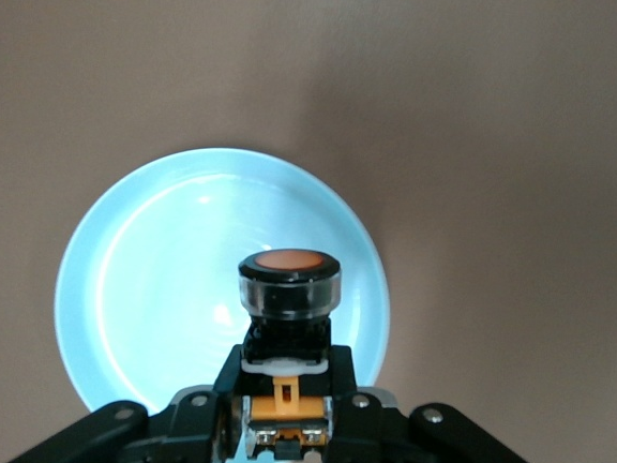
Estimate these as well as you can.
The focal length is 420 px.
So is the orange switch at (x=288, y=298) further from the camera than 6 cm, would you say? Write 1 for yes and 0 for no. 1
Would you say the point at (x=18, y=315) sits under 61 cm away from the camera? Write 1 for yes and 0 for no. 1
Which one's further back, the point at (x=606, y=169) or the point at (x=297, y=293)? The point at (x=606, y=169).
How long would a straight line from the orange switch at (x=288, y=298) to the point at (x=337, y=245) be? 11.2 cm
